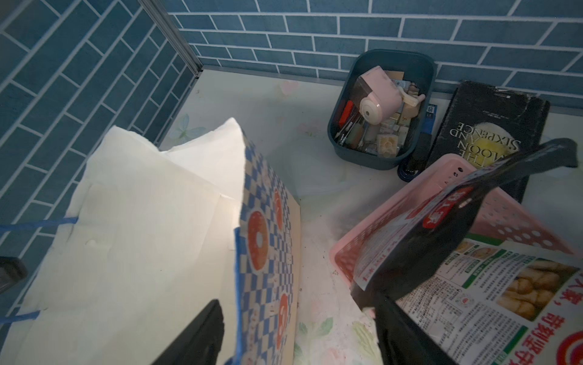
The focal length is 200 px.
Is the target, the pink basket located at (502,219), left or right of where the fingers are?
[A] right [B] left
Answer: A
Project the fingertip-to-pink basket vector onto the approach axis: how long is it?
[A] 198 mm [B] 418 mm
Answer: A
